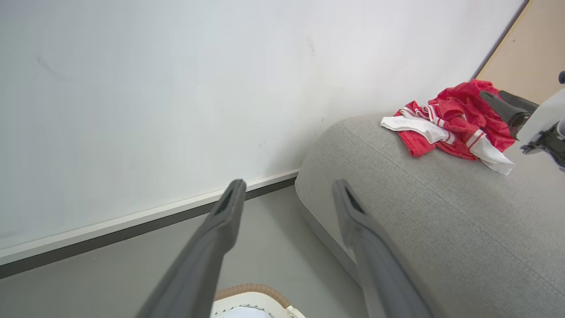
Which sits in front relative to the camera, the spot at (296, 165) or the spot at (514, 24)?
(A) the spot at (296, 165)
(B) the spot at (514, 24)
A
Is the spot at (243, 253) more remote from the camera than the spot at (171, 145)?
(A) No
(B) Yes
B
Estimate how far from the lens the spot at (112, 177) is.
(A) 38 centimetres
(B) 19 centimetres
A
